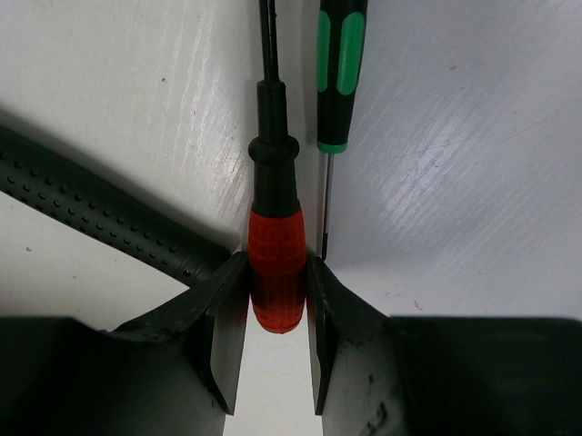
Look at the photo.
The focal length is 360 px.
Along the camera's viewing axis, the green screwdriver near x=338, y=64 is 95 mm out.
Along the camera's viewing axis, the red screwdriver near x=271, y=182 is 113 mm out.
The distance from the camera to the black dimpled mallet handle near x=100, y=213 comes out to 129 mm.
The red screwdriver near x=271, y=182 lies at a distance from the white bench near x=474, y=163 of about 68 mm.
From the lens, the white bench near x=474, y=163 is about 119 mm away.
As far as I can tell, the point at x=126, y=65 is 112 mm from the camera.
